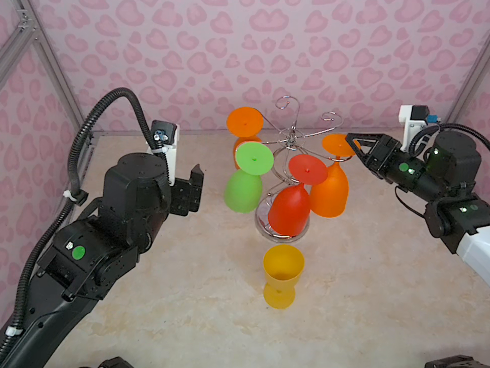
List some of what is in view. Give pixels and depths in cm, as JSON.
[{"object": "yellow plastic wine glass", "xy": [284, 263], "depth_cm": 82.0}, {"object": "red plastic wine glass", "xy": [290, 206], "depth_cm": 76.5}, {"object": "green plastic wine glass", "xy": [242, 188], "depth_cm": 79.4}, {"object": "chrome wire wine glass rack", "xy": [291, 144], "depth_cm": 77.4}]
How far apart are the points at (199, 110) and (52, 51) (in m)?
0.436
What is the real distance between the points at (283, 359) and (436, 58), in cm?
88.7
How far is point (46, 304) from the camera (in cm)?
40.3
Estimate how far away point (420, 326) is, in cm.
84.8
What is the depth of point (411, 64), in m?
1.078
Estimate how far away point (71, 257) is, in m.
0.418
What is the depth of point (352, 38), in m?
1.020
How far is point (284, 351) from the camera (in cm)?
81.6
